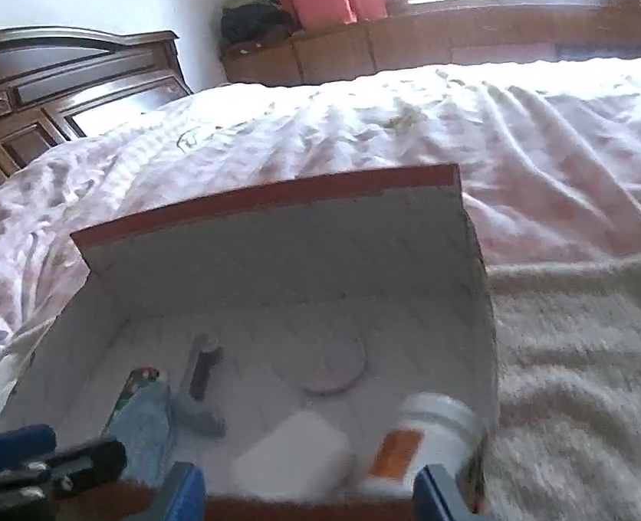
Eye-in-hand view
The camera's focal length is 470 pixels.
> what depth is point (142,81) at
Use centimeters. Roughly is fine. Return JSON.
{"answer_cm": 167}
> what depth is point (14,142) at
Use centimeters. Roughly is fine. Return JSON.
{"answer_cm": 105}
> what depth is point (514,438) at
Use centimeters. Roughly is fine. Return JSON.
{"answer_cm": 19}
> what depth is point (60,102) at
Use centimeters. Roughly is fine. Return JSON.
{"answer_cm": 127}
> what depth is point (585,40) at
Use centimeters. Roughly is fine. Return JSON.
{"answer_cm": 185}
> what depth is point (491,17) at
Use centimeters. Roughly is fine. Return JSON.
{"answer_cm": 196}
